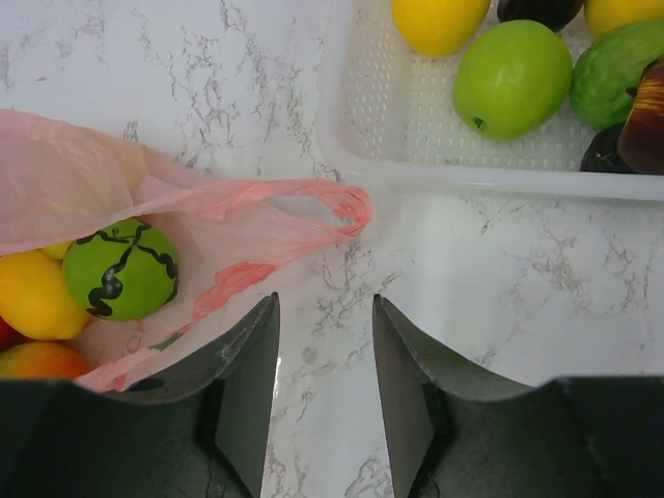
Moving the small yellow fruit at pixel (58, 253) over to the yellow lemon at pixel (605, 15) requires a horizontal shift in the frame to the right.
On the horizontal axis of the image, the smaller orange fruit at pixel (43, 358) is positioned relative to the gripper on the left.
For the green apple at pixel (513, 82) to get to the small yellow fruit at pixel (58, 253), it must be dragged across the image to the left.
